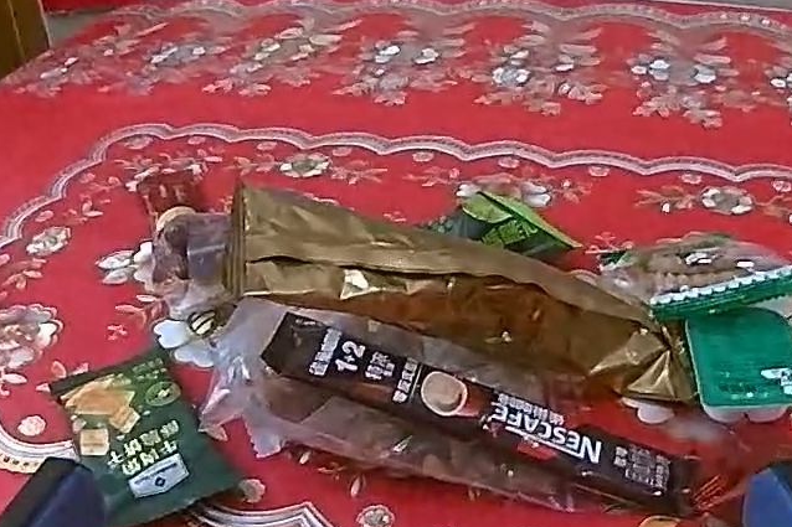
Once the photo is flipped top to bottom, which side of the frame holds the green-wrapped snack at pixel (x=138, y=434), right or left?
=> left
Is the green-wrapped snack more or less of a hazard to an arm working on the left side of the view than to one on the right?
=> more
